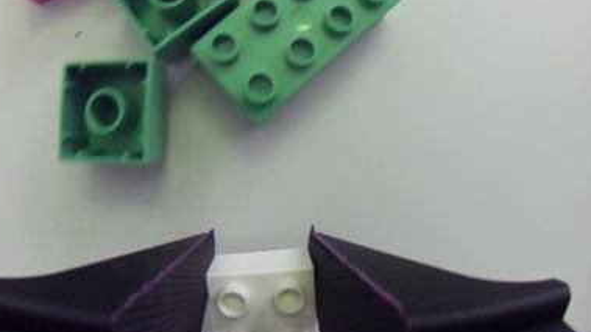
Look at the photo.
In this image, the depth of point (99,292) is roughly 4.8 centimeters.
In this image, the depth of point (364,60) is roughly 12.2 centimeters.
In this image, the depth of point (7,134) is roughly 11.0 centimeters.
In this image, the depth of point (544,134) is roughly 13.4 centimeters.
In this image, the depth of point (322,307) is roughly 9.4 centimeters.
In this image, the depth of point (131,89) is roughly 9.9 centimeters.
